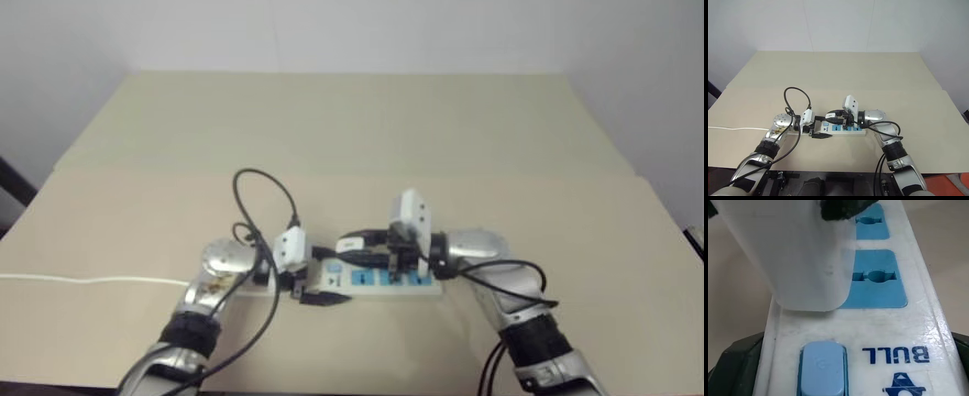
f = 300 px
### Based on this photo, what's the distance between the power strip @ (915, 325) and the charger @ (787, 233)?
approx. 0.049 m

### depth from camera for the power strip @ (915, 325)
approx. 0.089 m

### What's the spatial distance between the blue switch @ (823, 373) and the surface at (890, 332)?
approx. 0.025 m

